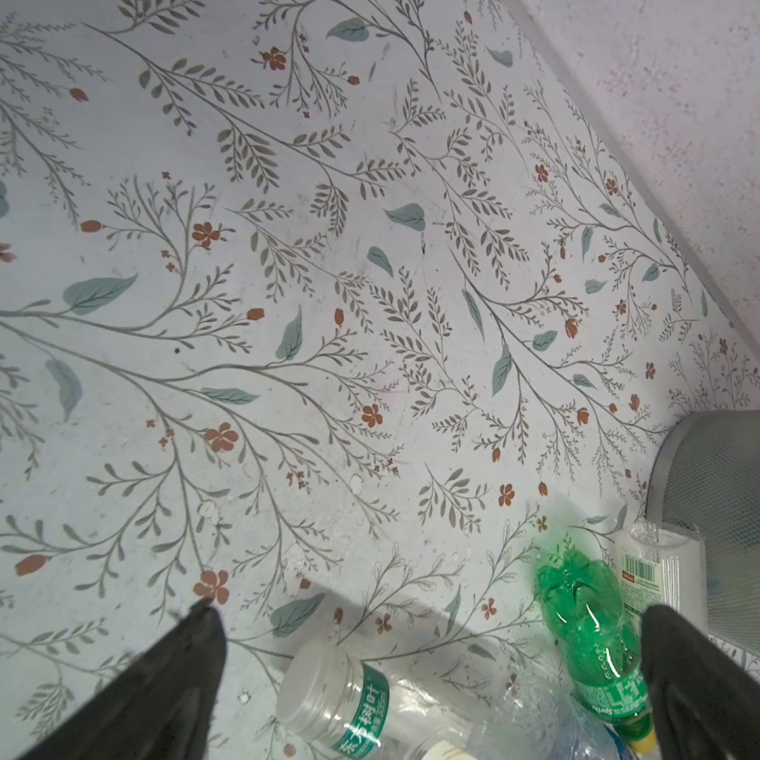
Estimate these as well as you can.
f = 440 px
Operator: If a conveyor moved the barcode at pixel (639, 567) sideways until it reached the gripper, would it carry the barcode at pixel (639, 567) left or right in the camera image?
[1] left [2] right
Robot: [1] left
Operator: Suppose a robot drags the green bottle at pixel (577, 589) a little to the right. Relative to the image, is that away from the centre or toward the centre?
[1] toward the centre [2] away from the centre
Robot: [2] away from the centre
